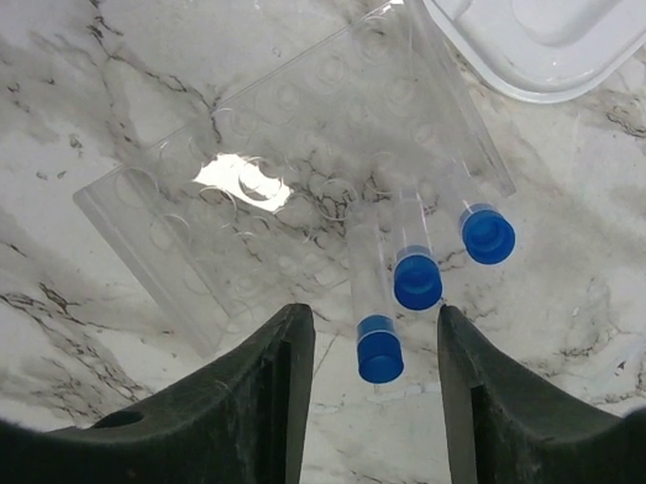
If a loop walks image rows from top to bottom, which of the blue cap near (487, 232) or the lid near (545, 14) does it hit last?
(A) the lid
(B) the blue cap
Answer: B
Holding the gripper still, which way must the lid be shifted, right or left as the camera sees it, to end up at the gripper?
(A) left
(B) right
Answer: A
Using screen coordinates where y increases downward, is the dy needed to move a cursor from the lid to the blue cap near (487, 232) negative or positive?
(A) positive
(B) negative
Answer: A
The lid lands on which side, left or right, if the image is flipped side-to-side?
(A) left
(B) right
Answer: A
